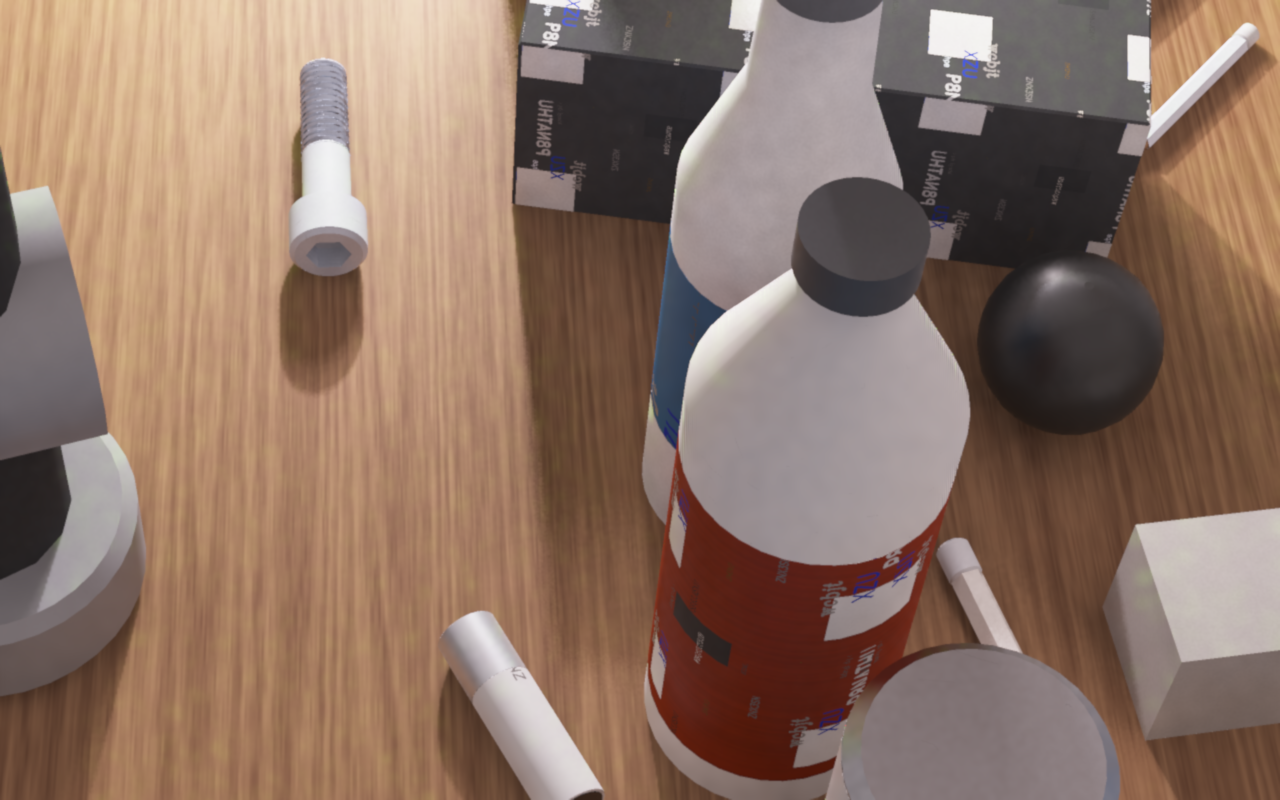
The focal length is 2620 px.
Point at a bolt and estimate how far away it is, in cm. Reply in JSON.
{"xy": [326, 178], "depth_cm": 83.4}
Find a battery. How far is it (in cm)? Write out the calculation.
Pixel: (516, 711)
Edges: (491, 734), (545, 700)
Size in the image = sqrt((545 - 491)**2 + (734 - 700)**2) = 64 px
True size ~ 1.8 cm
Depth = focal length * true size / size in the image = 2620 * 1.8 / 64 = 73.7 cm
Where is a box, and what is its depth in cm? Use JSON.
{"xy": [950, 82], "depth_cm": 79.9}
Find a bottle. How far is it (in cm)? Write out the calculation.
Pixel: (803, 500)
Edges: (673, 470), (945, 509)
Size in the image = sqrt((945 - 673)**2 + (509 - 470)**2) = 275 px
True size ~ 6.8 cm
Depth = focal length * true size / size in the image = 2620 * 6.8 / 275 = 64.8 cm
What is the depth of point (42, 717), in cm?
73.9
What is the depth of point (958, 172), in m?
0.822
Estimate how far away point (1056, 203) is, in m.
0.829
